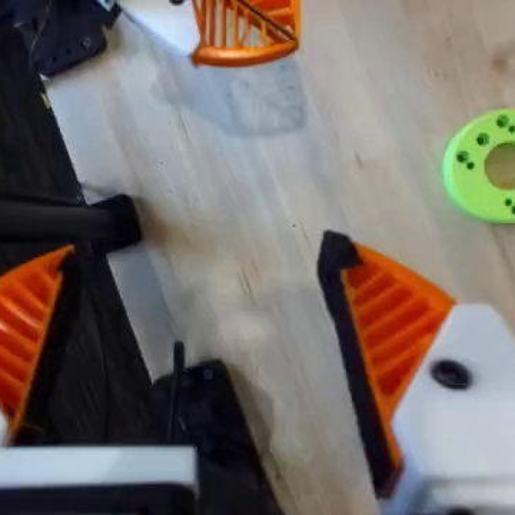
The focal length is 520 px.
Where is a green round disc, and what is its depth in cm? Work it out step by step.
Position in the image: (508, 165)
Edges: (507, 109), (507, 222)
Span in the image = 222 - 109 = 113 px
Real span: about 8.6 cm
Distance from the camera = focal length * real span / span in the image = 520 * 8.6 / 113 = 39.6 cm
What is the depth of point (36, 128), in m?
1.432
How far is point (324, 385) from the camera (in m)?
0.445
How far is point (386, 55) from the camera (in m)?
0.431
